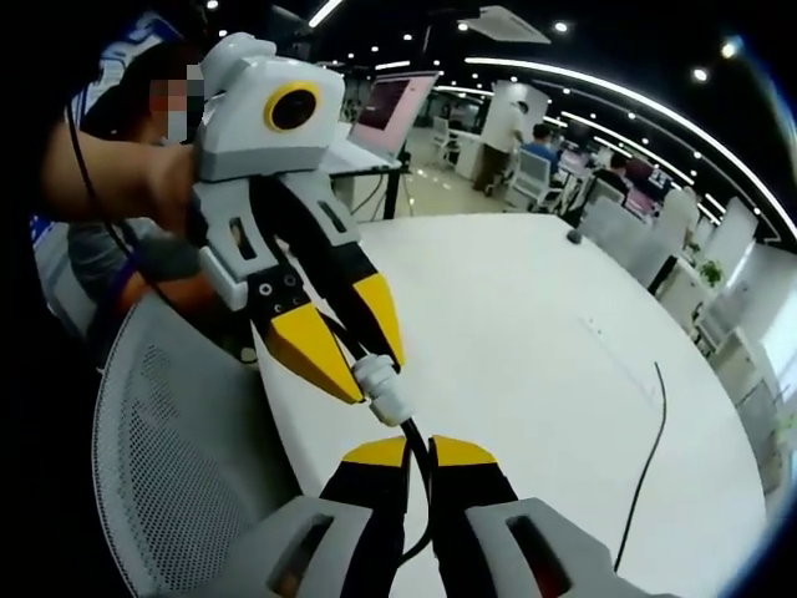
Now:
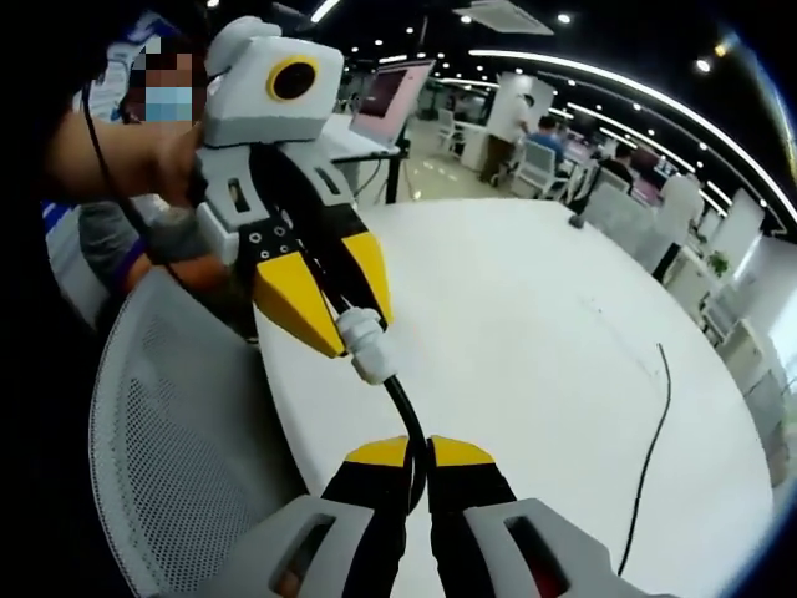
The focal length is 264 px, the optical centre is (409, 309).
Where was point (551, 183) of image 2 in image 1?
[545, 193]
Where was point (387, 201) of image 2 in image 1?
[386, 214]
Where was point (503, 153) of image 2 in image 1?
[498, 163]
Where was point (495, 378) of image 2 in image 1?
[497, 403]
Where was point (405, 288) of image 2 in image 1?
[407, 310]
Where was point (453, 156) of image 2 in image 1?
[448, 164]
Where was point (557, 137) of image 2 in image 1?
[551, 146]
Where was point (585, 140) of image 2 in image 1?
[579, 149]
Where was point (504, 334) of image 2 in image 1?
[506, 357]
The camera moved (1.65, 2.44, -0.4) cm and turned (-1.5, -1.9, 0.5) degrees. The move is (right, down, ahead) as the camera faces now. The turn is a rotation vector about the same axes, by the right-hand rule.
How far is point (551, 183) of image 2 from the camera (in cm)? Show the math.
Match in image 1: (545, 193)
Lens distortion: too large to triangulate
Estimated depth ≈ 229.8 cm
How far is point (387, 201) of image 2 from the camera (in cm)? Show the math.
Match in image 1: (386, 214)
Lens distortion: small
Without the rotation = (386, 214) rotated by (1.5, 1.9, -0.5) degrees = (394, 207)
Parallax in x = 394 - 387 = 7 px, too small to triangulate
Estimated depth ≈ 75.4 cm
